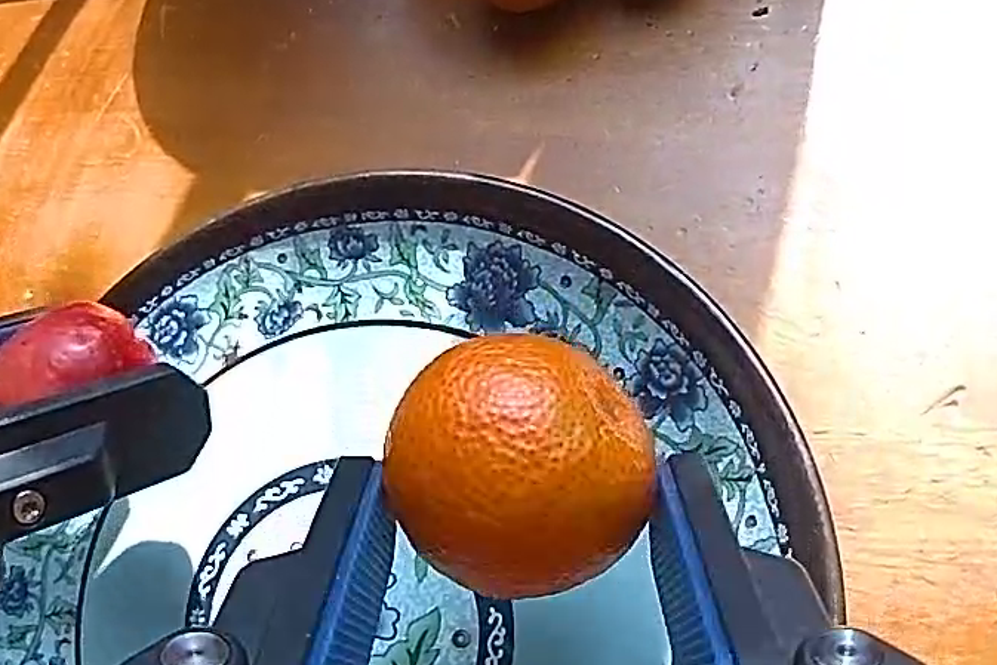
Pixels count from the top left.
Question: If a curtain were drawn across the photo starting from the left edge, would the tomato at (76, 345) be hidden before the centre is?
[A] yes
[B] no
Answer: [A] yes

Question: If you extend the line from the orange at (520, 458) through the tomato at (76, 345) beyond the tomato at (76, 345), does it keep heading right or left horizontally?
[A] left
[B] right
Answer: [A] left

